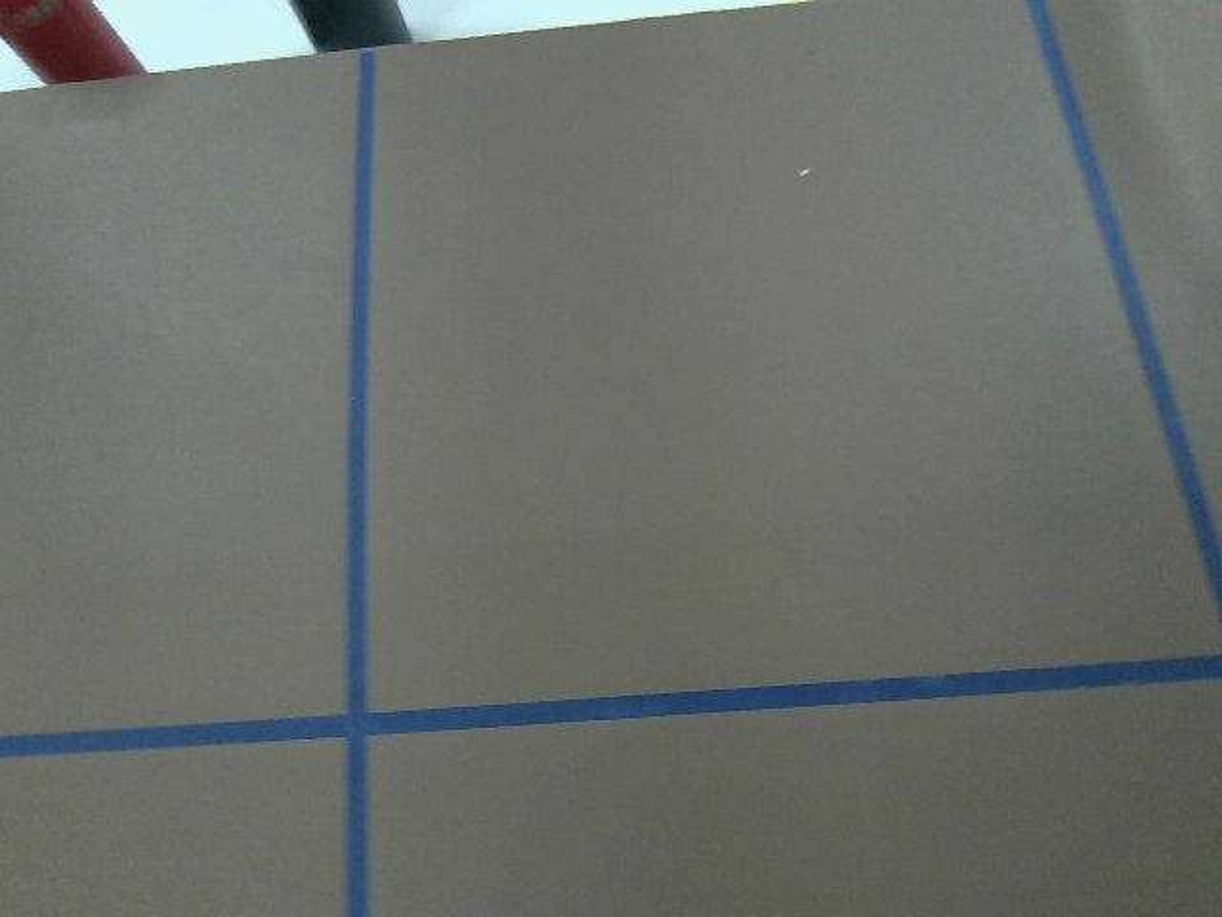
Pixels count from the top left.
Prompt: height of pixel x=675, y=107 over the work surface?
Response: 0.0 cm

